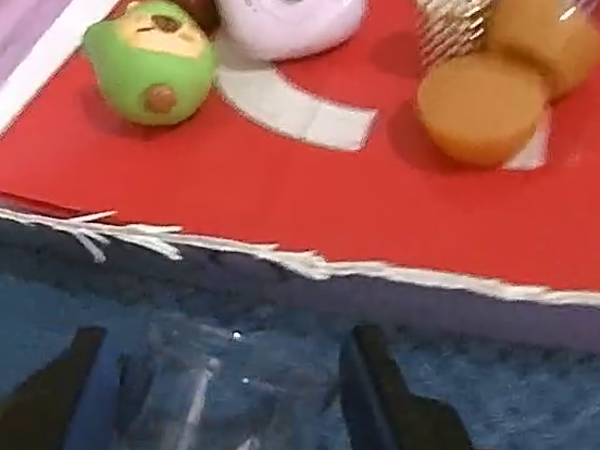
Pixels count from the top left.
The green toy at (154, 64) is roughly 4 cm across.
